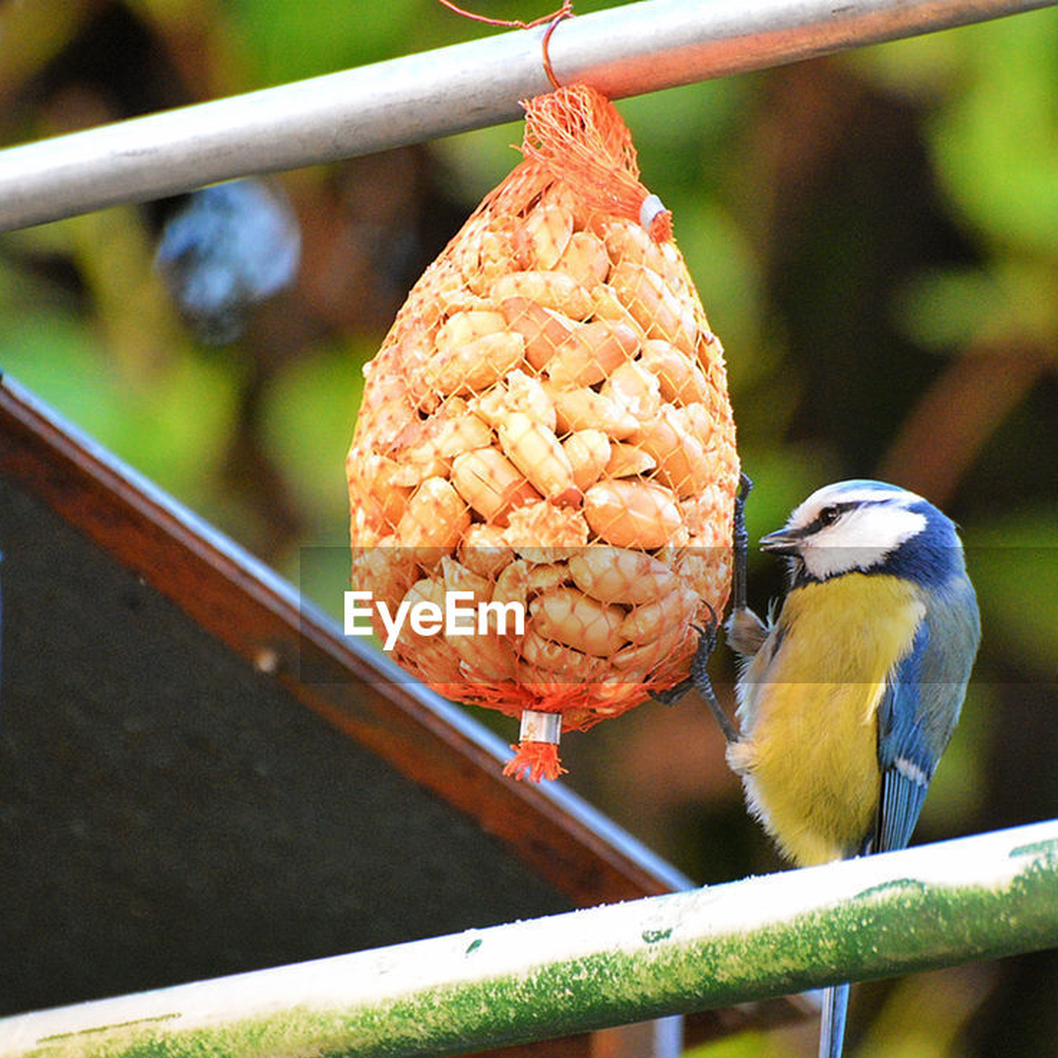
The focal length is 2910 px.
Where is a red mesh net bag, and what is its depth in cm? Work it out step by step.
Location: (550, 445)
Endpoints: (529, 775), (573, 86)
Size in the image = √((573 − 529)² + (775 − 86)²) = 690 px
Physical size ≈ 11.0 cm
Distance = focal length × physical size ÷ size in the image = 2910 × 11.0 ÷ 690 = 46.4 cm
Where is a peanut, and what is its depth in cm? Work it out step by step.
Location: (620, 576)
Endpoints: (569, 566), (673, 584)
Size in the image = √((673 − 569)² + (584 − 566)²) = 106 px
Physical size ≈ 1.7 cm
Distance = focal length × physical size ÷ size in the image = 2910 × 1.7 ÷ 106 = 46.7 cm
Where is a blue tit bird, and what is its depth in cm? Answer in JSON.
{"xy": [851, 685], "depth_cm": 61.4}
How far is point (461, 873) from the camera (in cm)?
53.4
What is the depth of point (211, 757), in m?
0.52
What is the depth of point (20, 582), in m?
0.50
